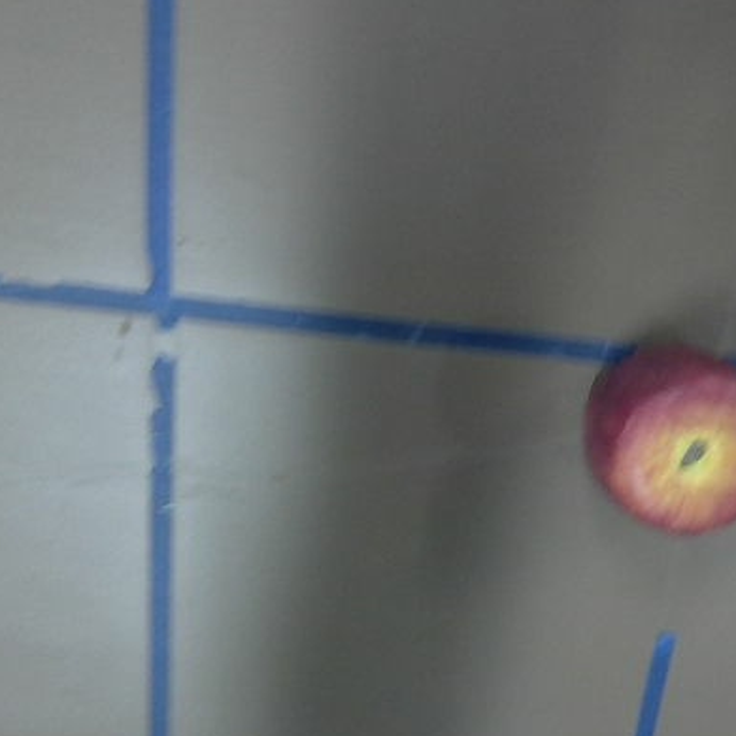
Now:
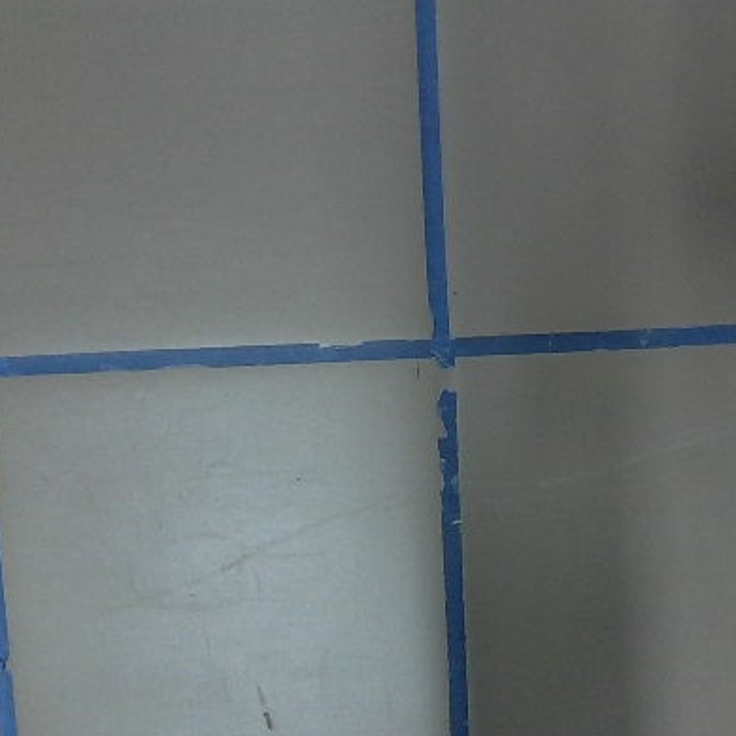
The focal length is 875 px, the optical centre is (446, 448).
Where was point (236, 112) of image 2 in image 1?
out of view
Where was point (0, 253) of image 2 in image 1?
out of view
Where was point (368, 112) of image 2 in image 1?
out of view
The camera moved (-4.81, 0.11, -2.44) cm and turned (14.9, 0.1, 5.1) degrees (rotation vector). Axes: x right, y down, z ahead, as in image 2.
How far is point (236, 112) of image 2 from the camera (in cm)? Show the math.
Same point in image 1: out of view, so can't triangulate
Depth ~ 43.3 cm
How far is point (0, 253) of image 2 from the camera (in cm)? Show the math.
Same point in image 1: out of view, so can't triangulate
Depth ~ 43.7 cm
